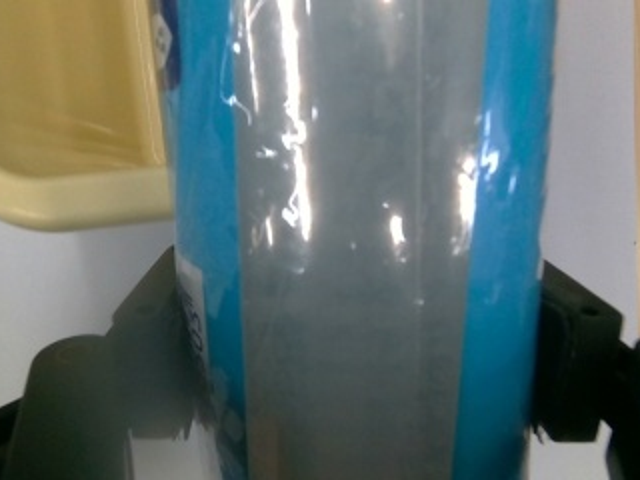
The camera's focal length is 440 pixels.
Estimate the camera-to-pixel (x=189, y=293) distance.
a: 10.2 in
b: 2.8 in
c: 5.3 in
b
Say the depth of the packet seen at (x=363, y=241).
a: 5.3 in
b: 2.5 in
b
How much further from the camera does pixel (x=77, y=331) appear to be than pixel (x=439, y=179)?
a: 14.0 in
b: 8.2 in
b
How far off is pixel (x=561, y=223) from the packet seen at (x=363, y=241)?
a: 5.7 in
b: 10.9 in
b
